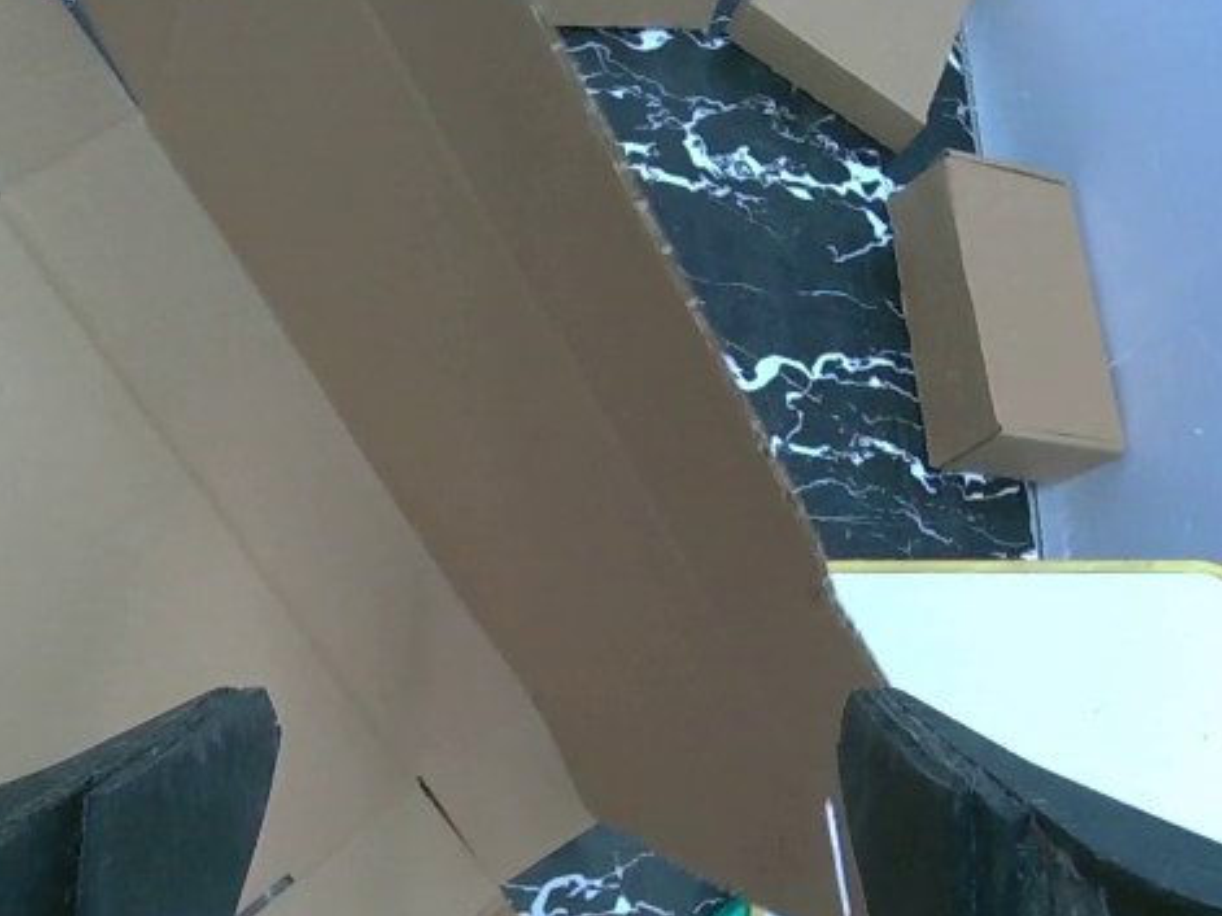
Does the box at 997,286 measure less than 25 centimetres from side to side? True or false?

true

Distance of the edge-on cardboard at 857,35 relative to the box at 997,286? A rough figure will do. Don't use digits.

nineteen centimetres

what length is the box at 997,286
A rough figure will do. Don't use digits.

nineteen centimetres

